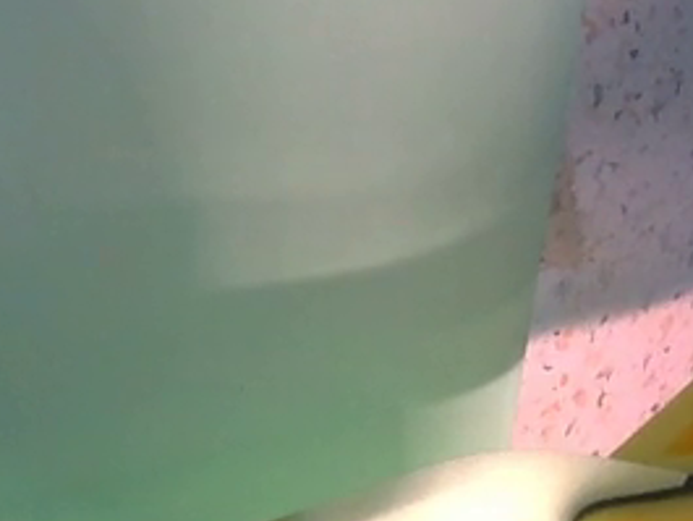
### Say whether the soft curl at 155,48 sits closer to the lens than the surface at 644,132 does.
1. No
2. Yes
2

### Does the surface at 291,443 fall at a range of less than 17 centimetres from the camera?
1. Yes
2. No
1

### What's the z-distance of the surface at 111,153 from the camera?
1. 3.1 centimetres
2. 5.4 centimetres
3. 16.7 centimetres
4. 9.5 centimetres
4

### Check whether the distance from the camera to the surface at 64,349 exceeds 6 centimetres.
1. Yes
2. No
1

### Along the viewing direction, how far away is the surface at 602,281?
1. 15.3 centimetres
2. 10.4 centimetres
1

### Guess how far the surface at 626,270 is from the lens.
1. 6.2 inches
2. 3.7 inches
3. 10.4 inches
1

